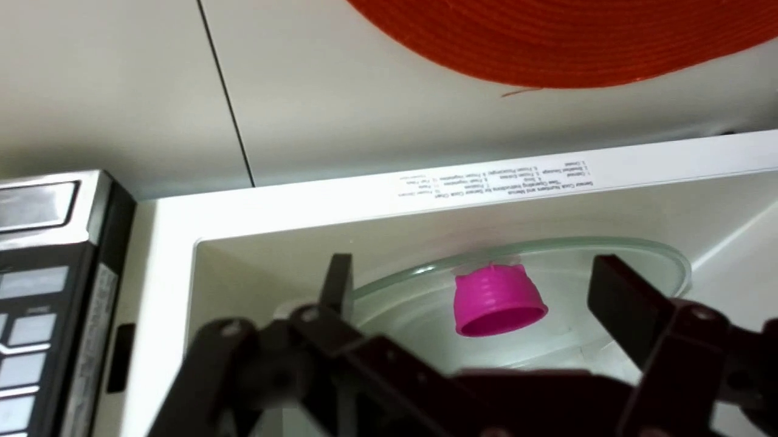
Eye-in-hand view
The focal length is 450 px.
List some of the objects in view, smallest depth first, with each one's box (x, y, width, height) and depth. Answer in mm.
1. red round placemat: [348, 0, 430, 88]; 239 mm
2. white microwave: [94, 130, 684, 307]; 247 mm
3. pink silicone cup: [453, 265, 95, 72]; 270 mm
4. glass turntable plate: [351, 237, 340, 144]; 346 mm

